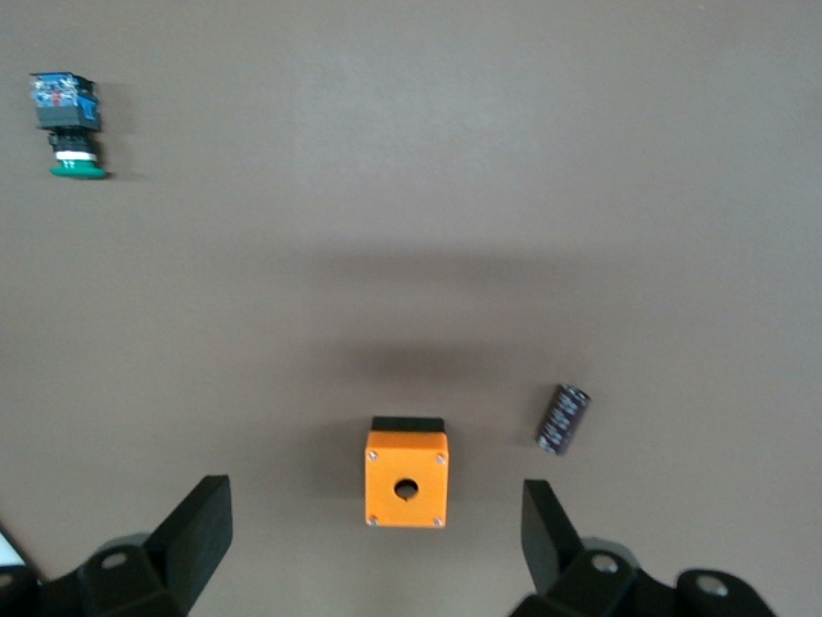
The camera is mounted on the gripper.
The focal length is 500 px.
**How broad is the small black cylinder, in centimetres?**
3.3 centimeters

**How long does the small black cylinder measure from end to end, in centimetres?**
6.5 centimeters

